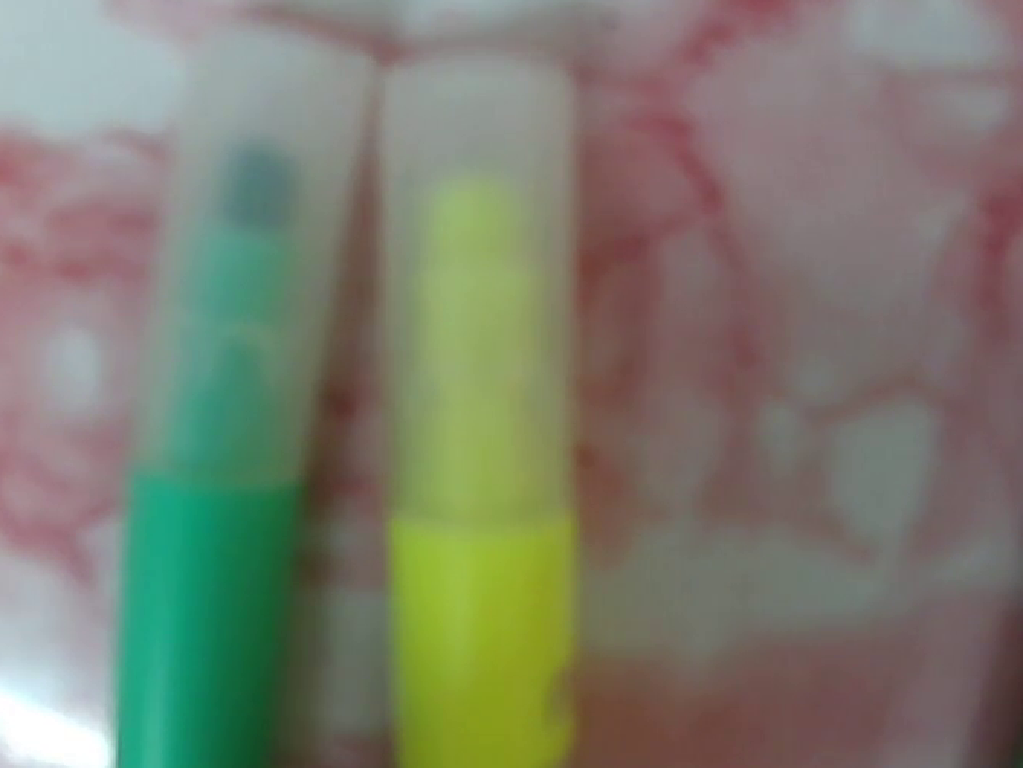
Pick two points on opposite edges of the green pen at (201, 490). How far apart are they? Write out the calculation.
Physical span ≈ 1.5 cm
Edges: (129, 480), (302, 505)
Apparent span = √((302 − 129)² + (505 − 480)²) = 175 px
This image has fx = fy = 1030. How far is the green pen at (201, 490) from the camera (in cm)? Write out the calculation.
Depth = focal length × physical span ÷ apparent span = 1030 × 1.5 ÷ 175 = 8.8 cm
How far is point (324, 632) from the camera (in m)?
0.092
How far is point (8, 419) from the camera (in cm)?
9.0
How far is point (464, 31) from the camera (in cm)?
8.5
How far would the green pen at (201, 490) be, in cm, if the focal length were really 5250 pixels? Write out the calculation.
Depth = focal length × physical span ÷ apparent span = 5250 × 1.5 ÷ 175 = 45.0 cm
